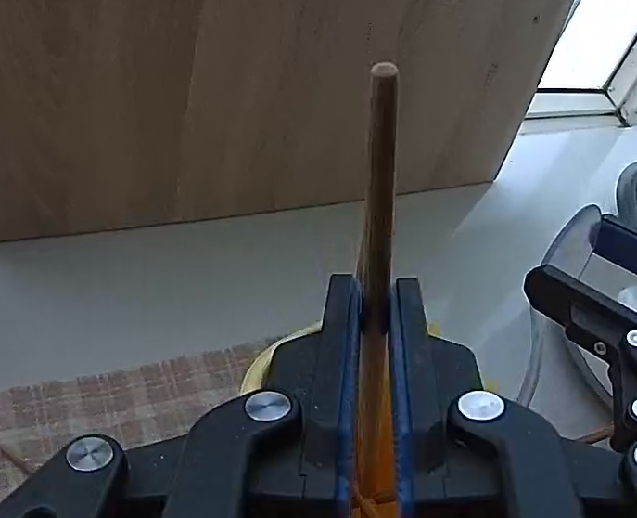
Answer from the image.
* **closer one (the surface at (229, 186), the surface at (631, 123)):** surface at (229, 186)
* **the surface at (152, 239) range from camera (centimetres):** 46.2
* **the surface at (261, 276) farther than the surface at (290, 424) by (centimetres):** 38.9
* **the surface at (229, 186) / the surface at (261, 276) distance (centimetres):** 8.1
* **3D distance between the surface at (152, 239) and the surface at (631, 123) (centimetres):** 85.0
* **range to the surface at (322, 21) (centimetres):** 39.9
